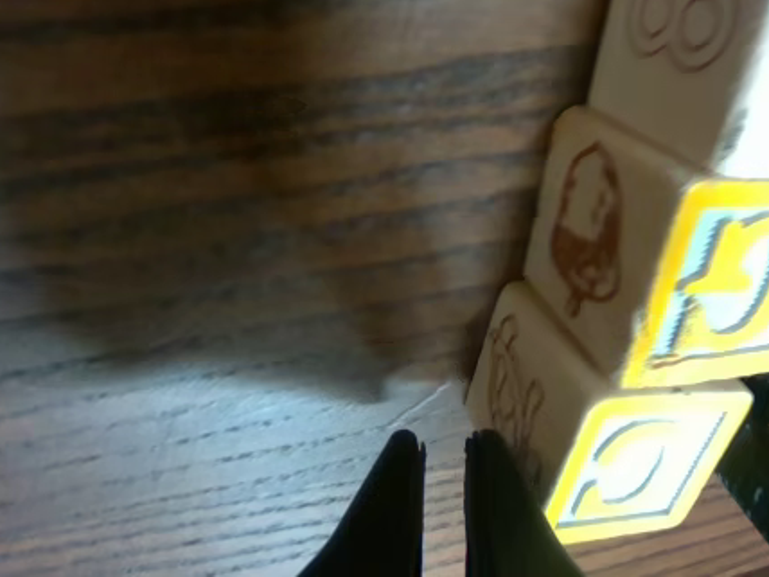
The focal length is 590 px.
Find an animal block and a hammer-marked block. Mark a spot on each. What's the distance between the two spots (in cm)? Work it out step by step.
Animal block: pixel (681, 263), depth ≈ 6.8 cm
Hammer-marked block: pixel (618, 450), depth ≈ 8.2 cm
Difference in the image plane ≈ 2.7 cm
Depth difference = 8.2 - 6.8 = 1.4 cm
Straight-line distance = √(difference in the image plane² + depth difference²) = √(2.7² + 1.4²) = 3.0 cm
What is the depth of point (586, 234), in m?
0.080
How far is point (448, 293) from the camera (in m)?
0.097
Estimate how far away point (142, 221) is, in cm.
7.7
